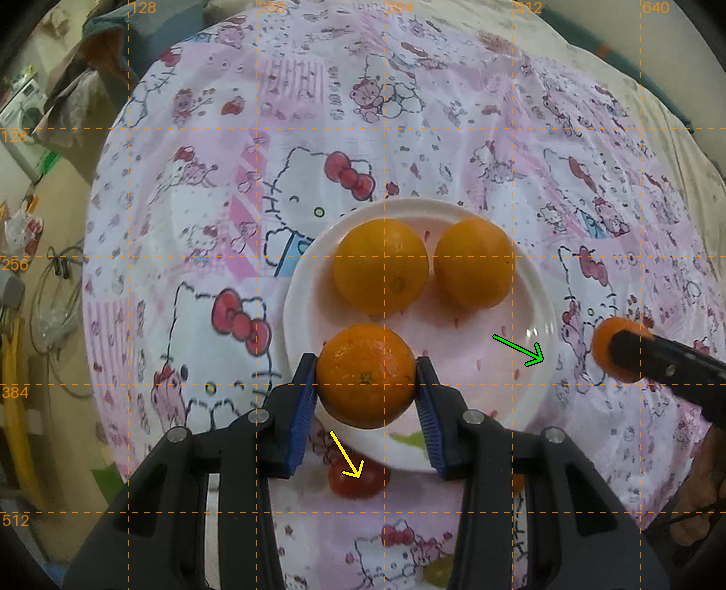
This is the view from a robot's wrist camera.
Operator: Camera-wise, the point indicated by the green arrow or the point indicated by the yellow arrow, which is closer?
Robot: the point indicated by the yellow arrow
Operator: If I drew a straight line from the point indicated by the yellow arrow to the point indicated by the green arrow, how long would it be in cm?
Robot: ~15.2 centimeters
